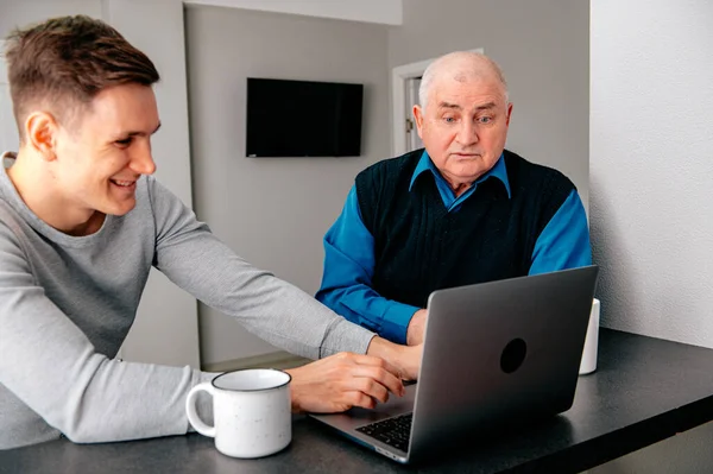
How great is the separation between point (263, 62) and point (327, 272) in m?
3.21

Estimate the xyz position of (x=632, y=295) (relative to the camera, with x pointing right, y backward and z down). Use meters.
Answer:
(0.63, -1.51, 0.13)

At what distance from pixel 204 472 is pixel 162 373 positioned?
0.17 metres

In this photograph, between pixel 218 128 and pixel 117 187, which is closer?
pixel 117 187

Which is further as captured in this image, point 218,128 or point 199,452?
point 218,128

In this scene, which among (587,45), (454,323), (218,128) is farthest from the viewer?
(218,128)

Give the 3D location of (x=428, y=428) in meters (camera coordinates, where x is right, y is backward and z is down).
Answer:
(0.09, -0.81, 0.23)

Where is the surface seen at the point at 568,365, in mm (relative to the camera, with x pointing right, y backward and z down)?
(306, -958, 185)

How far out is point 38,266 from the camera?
1.07m

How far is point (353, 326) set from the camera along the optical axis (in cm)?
121

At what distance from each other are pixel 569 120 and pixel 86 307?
3.11m

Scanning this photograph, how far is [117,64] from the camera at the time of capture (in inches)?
39.4

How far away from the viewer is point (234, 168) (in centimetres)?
449

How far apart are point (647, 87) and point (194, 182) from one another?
3.37 metres

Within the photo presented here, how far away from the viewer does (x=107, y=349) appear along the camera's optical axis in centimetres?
123

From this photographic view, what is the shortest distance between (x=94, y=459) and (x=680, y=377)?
970 mm

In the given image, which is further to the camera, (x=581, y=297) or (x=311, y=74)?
(x=311, y=74)

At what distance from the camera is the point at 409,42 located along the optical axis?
4.86 metres

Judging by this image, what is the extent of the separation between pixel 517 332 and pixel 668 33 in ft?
2.93

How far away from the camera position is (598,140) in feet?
5.11

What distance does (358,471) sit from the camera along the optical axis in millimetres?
822

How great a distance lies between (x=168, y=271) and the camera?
4.32ft

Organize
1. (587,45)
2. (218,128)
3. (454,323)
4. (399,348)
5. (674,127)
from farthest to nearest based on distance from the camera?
1. (218,128)
2. (587,45)
3. (674,127)
4. (399,348)
5. (454,323)
